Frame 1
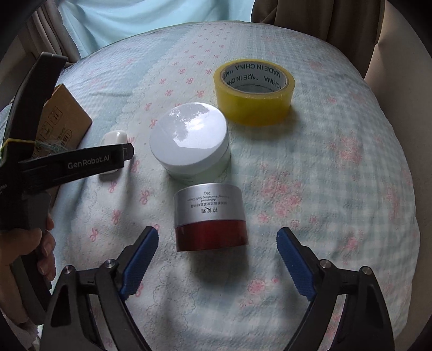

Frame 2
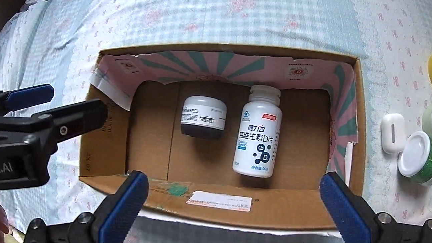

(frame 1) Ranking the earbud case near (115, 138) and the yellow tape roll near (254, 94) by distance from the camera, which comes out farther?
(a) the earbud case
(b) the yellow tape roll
a
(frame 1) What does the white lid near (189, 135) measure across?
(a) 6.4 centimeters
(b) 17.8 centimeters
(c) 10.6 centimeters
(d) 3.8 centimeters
a
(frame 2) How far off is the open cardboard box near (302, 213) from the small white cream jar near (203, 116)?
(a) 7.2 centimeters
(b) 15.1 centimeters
b
